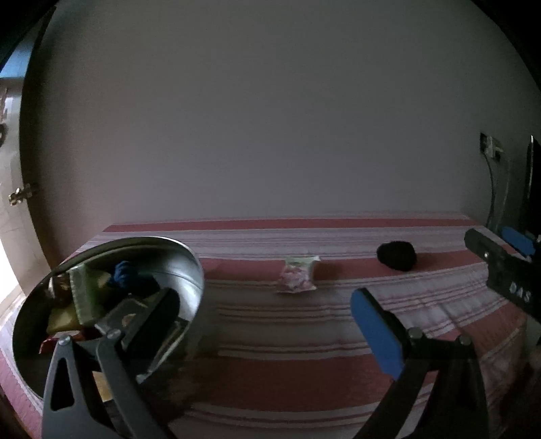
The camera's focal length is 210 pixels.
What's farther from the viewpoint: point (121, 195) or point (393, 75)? Between point (121, 195) and point (393, 75), the object deeper in the scene is point (121, 195).
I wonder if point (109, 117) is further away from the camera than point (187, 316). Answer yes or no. yes
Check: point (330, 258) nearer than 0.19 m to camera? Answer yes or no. no
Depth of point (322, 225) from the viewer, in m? From the look of it, point (322, 225) is 0.399 m from the camera.
